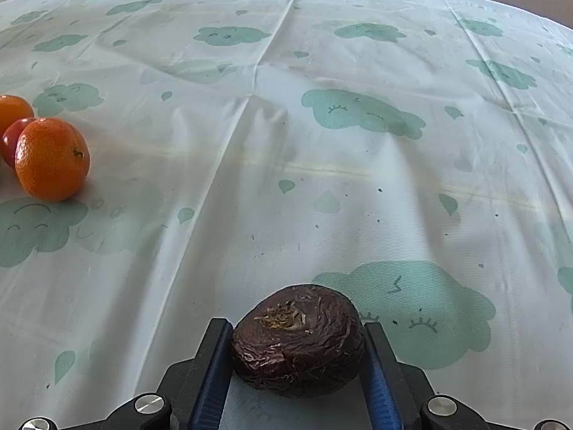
[request] In this image, is the brown wrinkled fruit at [300, 343] narrower than 70 millimeters?
1. Yes
2. No
[reply] 1.
[request] Of the brown wrinkled fruit at [300, 343] and the red fruit at [9, 140], which is a longer way from the camera?
1. the red fruit
2. the brown wrinkled fruit
[reply] 1.
